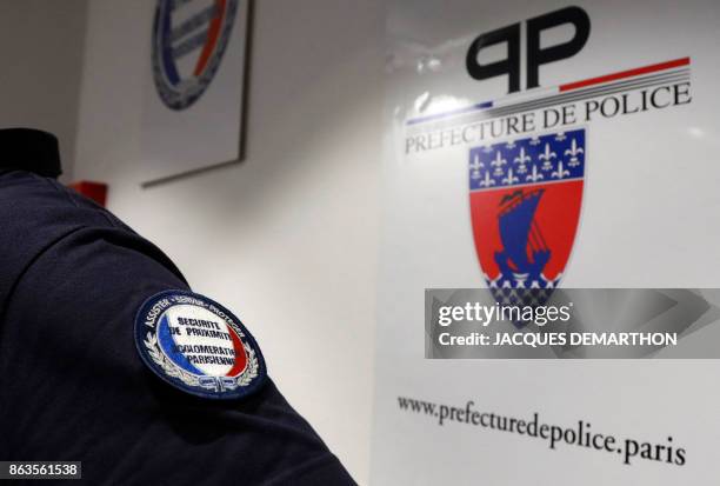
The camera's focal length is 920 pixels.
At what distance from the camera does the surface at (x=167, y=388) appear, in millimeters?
About 527 mm
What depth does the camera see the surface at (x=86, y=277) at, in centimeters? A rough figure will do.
About 54 cm
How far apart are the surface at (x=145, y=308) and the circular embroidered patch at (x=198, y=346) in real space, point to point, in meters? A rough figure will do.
About 0.04 m
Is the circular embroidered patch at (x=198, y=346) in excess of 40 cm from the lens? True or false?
True
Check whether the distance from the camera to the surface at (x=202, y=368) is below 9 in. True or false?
False
